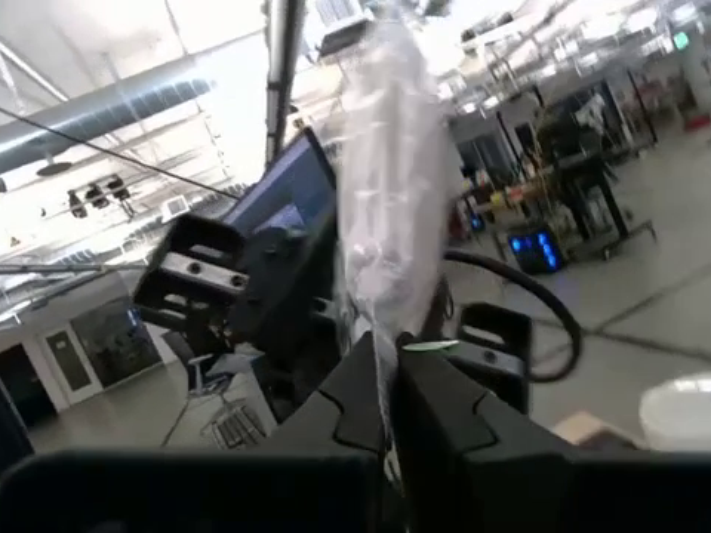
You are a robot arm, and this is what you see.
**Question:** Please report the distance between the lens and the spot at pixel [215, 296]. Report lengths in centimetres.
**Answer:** 21.8 centimetres

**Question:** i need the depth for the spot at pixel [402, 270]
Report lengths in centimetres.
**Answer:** 9.8 centimetres

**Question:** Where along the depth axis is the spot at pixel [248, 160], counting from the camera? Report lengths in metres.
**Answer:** 4.752 metres

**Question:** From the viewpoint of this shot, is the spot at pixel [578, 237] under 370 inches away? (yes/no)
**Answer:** Yes

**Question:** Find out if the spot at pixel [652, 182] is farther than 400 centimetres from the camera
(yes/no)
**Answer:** Yes

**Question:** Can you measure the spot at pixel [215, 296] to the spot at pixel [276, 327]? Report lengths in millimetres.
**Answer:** 40 millimetres

